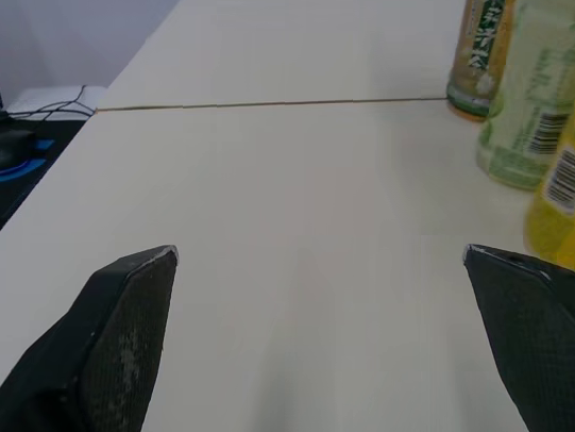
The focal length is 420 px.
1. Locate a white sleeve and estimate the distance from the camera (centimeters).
The camera can't see the white sleeve from here.
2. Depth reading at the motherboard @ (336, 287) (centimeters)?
I can't find the motherboard in this picture.
3. how far is the spot at pixel (560, 358) from the spot at pixel (324, 263) in real life
Answer in centimeters.
Best guess: 16.0 centimetres.
4. Where along the depth axis is the bottles @ (572, 144), counting from the camera (centimeters)?
It's about 18.4 centimetres away.
